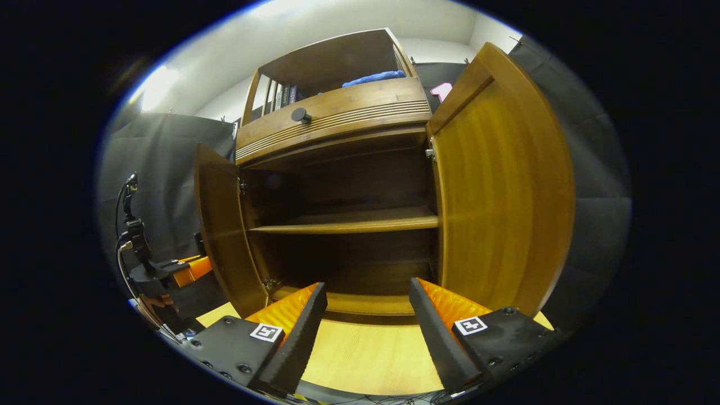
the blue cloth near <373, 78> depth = 31.3 centimetres.
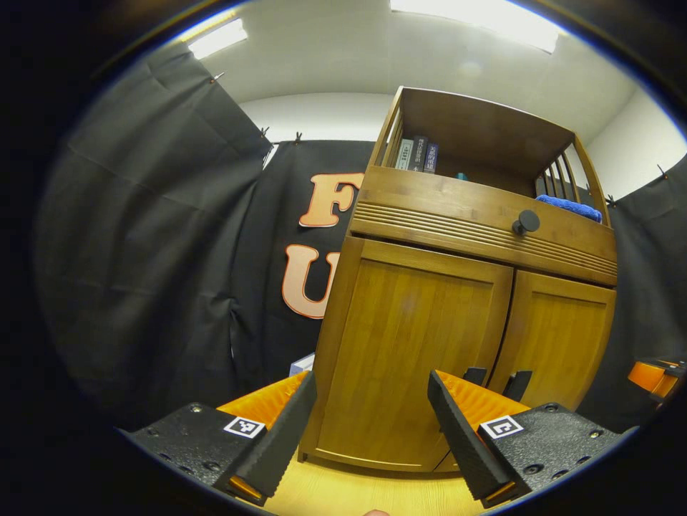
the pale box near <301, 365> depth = 53.2 centimetres.
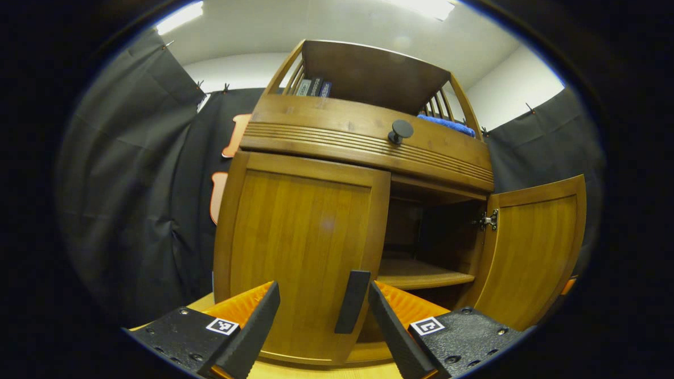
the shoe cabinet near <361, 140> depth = 30.5 centimetres.
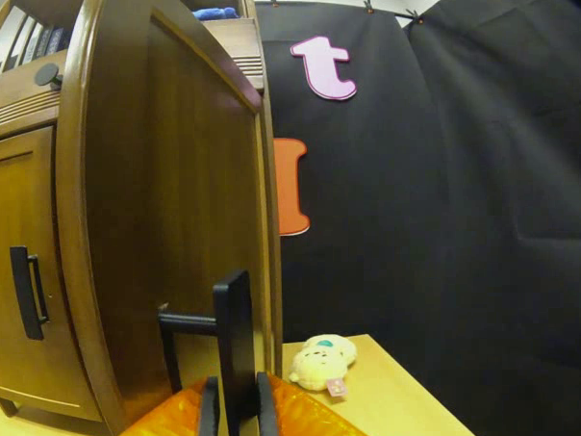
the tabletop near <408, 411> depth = 44.2 centimetres.
